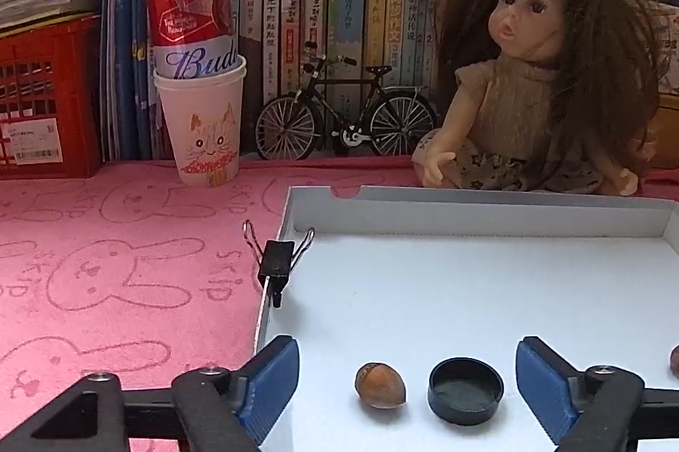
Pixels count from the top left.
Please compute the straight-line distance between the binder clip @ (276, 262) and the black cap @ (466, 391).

11.2 centimeters

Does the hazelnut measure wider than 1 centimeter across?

yes

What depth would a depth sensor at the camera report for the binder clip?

25.0 centimeters

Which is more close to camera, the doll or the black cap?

the black cap

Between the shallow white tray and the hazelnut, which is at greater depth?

the shallow white tray

